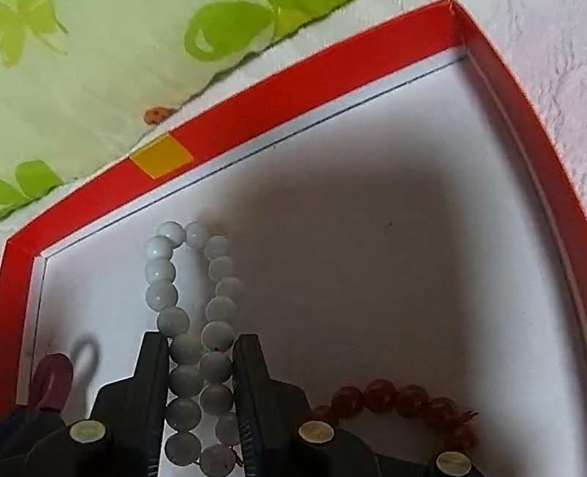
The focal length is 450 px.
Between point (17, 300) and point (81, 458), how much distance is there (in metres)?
0.203

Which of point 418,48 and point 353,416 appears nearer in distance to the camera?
point 353,416

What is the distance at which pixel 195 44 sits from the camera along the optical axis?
0.202m

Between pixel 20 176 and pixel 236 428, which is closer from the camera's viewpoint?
pixel 236 428

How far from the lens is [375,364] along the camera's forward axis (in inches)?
5.14

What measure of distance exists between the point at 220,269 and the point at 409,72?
10.0cm

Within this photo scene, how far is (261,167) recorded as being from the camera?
18.2cm

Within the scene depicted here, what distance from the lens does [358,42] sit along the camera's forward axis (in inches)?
5.81

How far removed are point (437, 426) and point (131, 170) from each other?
0.534ft

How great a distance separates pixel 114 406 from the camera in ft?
0.277

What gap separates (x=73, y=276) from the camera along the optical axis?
22.0cm

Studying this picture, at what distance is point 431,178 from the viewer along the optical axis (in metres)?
0.144

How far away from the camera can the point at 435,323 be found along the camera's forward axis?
0.417 feet

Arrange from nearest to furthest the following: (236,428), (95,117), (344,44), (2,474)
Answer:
(2,474)
(236,428)
(344,44)
(95,117)

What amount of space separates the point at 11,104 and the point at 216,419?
0.767ft

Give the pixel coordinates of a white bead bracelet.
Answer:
[187, 291]

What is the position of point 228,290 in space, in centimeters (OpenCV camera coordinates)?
(-1.9, 1.5, 13.1)

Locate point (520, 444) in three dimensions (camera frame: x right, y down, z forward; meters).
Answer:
(0.064, 0.054, 0.102)
